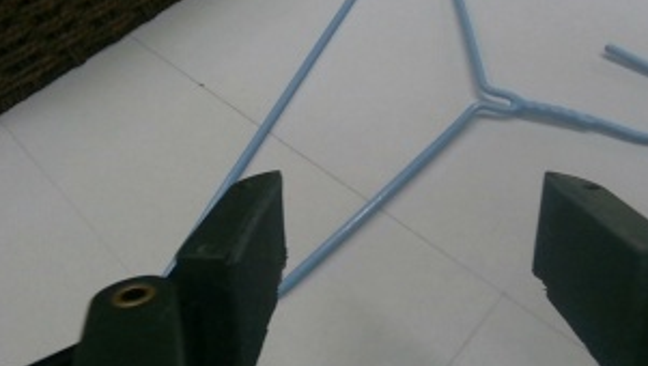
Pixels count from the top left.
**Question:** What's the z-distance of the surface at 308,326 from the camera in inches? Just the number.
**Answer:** 7.1

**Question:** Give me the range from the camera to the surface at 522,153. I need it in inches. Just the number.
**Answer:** 8.1

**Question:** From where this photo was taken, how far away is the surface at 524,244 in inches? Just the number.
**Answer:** 7.1

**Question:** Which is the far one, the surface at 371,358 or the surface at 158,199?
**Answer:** surface at 158,199

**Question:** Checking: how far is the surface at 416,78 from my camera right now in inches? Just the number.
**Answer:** 9.8

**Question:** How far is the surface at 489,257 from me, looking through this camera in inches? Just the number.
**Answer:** 7.1

